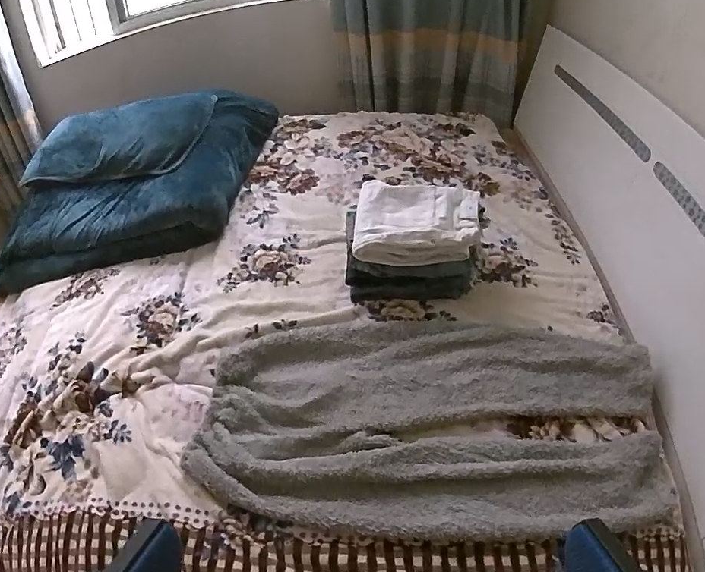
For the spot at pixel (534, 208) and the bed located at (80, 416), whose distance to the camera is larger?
The spot at pixel (534, 208)
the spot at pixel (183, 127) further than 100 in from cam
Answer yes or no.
No
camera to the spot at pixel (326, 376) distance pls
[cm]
Around 89.8 cm
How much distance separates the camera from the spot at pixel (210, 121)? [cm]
Around 147.6 cm
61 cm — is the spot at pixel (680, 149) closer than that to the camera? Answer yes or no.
No
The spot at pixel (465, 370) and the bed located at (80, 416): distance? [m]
Around 0.841 m
